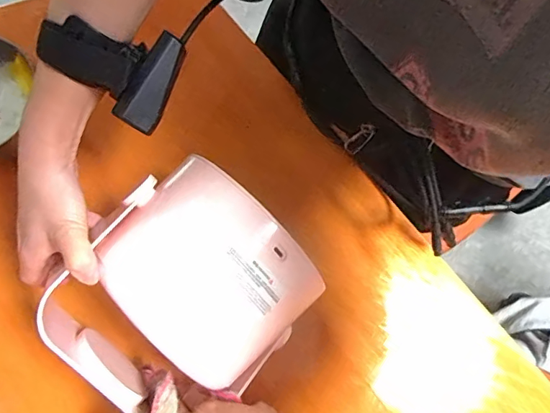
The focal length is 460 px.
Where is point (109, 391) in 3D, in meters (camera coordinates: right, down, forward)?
(-0.129, 0.144, 0.347)

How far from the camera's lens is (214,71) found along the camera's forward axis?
510 mm

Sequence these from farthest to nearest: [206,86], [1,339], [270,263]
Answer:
1. [206,86]
2. [1,339]
3. [270,263]

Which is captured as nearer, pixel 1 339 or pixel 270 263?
pixel 270 263

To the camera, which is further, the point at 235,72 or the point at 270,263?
the point at 235,72

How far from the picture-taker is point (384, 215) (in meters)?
0.488

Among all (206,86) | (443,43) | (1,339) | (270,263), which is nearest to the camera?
(443,43)

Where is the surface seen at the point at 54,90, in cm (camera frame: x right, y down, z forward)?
(-14.8, -7.8, 30.0)

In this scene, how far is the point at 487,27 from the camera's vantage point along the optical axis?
25.2cm

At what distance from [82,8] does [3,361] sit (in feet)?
1.121

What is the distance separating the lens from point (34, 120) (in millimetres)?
306

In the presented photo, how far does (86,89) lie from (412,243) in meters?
0.339

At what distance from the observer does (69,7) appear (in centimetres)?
28.3

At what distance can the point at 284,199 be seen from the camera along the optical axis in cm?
48.7

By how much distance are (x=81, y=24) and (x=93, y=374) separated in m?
0.256

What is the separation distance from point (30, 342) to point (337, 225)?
33.0 cm

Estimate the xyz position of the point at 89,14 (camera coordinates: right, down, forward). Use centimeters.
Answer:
(-11.7, -12.1, 28.6)

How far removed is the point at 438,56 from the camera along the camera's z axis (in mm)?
290

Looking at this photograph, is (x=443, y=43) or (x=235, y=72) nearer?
(x=443, y=43)

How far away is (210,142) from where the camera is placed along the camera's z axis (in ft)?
1.639

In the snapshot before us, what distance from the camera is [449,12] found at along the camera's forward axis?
272 mm

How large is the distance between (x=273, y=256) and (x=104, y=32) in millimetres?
187

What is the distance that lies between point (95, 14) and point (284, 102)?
9.97 inches
